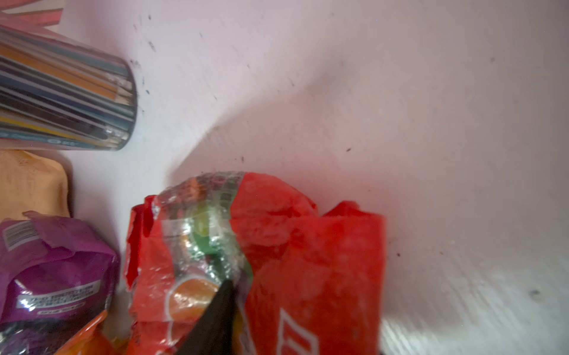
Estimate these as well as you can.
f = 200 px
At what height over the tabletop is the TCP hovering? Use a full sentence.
To bring its tips level with the tabletop, the hand must descend 25mm.

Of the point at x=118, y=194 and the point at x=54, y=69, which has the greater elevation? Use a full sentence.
The one that's higher is the point at x=54, y=69.

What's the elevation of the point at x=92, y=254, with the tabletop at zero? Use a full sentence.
Measured up from the tabletop, the point at x=92, y=254 is at 23mm.

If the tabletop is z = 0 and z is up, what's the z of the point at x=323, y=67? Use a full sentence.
Relative to the tabletop, the height of the point at x=323, y=67 is 0mm.

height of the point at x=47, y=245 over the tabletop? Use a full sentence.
Relative to the tabletop, the height of the point at x=47, y=245 is 50mm.

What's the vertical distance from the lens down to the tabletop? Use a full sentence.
The camera is 102mm above the tabletop.

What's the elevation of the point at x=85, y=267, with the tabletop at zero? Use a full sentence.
Relative to the tabletop, the height of the point at x=85, y=267 is 29mm.

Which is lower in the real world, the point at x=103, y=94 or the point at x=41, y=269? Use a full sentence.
Of the point at x=103, y=94 and the point at x=41, y=269, the point at x=103, y=94 is lower.

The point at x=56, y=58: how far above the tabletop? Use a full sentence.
Relative to the tabletop, the height of the point at x=56, y=58 is 46mm.

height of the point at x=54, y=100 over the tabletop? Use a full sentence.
The point at x=54, y=100 is 50mm above the tabletop.

